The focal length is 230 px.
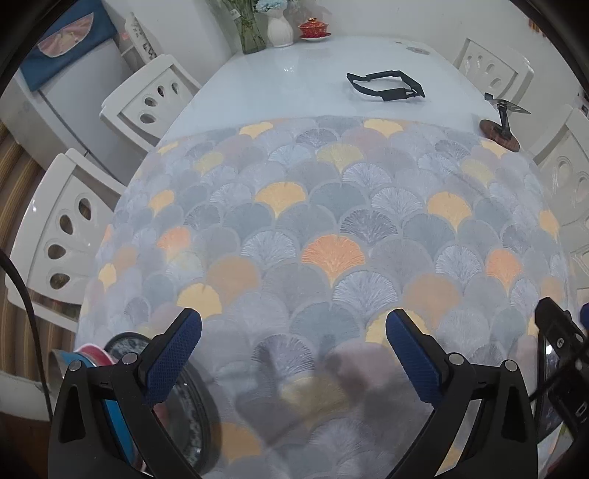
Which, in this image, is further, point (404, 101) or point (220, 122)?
point (220, 122)

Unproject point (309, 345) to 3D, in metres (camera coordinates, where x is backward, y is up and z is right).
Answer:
(-0.177, -0.084, 0.014)

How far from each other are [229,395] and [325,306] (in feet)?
0.40

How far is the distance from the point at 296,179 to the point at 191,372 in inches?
9.40

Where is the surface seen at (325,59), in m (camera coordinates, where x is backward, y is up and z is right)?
(-0.451, 0.499, 0.090)

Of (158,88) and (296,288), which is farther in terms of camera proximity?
(158,88)

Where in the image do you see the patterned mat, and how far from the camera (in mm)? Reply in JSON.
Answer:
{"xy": [331, 228], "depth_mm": 220}

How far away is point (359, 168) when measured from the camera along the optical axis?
24.5 cm

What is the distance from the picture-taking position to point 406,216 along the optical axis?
0.683ft

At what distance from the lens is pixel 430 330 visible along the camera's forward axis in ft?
0.52

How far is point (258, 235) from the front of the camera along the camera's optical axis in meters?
0.23

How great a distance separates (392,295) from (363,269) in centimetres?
3.6

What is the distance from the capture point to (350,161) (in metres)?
0.25

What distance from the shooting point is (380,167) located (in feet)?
0.79

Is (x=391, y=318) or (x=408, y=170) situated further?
(x=408, y=170)

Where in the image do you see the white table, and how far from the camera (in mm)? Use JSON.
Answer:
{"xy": [295, 74], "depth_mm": 425}

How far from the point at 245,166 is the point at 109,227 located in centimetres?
27.1

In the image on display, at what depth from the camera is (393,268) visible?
0.19 metres

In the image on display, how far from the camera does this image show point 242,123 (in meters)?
0.35
